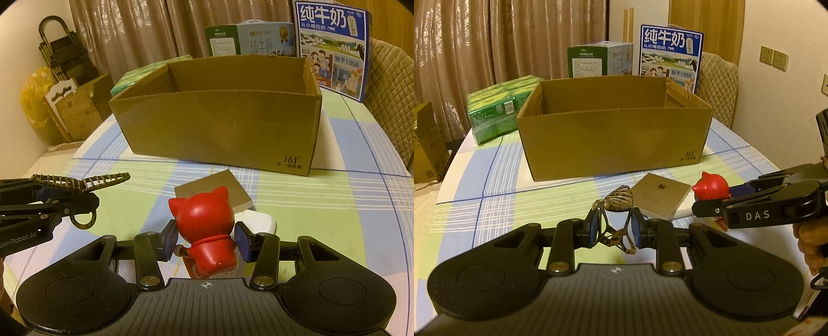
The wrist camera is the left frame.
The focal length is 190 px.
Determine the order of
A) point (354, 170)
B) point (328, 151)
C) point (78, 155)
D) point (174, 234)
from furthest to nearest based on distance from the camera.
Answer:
point (78, 155) → point (328, 151) → point (354, 170) → point (174, 234)

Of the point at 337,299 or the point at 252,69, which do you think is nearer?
the point at 337,299

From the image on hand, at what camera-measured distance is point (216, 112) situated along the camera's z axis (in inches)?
9.43

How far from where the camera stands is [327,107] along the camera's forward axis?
15.33 inches

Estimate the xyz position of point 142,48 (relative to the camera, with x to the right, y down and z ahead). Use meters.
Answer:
(-0.534, -1.097, 1.289)

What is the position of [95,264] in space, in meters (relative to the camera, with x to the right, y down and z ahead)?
(-0.042, 0.033, 0.060)

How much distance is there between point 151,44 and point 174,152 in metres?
1.450

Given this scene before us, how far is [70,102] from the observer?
0.978m

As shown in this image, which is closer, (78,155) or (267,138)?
(267,138)

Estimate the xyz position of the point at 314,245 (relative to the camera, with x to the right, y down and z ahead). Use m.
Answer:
(0.050, 0.031, 0.076)

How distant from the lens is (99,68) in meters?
1.499

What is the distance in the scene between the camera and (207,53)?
1.236 metres

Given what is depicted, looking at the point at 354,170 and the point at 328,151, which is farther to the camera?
the point at 328,151

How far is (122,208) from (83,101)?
1068 millimetres

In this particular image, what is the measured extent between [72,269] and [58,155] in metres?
1.516

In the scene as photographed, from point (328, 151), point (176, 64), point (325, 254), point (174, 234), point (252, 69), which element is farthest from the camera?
point (176, 64)

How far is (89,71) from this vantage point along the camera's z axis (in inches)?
58.20

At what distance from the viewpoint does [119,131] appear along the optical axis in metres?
0.479

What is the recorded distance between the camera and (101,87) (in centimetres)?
99.3

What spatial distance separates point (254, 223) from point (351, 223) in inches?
5.22

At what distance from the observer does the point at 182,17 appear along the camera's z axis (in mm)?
1027

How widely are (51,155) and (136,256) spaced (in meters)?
1.655

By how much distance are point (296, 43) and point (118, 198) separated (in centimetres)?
63.5
